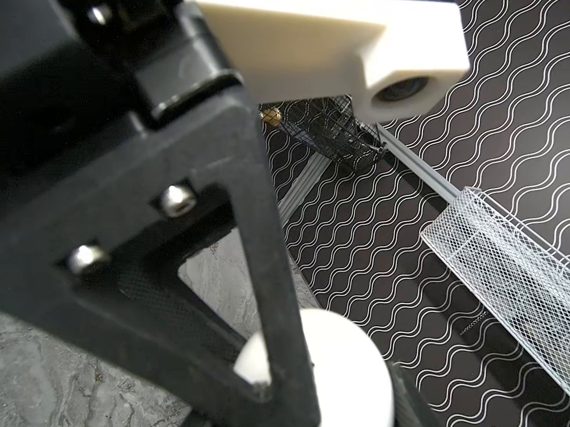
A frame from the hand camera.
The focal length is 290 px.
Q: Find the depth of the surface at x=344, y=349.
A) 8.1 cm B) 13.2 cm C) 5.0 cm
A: A
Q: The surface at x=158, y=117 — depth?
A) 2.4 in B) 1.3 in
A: A
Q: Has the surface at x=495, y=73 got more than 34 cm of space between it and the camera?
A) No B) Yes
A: B
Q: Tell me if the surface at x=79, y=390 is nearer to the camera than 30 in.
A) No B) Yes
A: B
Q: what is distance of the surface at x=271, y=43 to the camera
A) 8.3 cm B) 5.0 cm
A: A
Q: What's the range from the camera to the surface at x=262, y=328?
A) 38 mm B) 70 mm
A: B
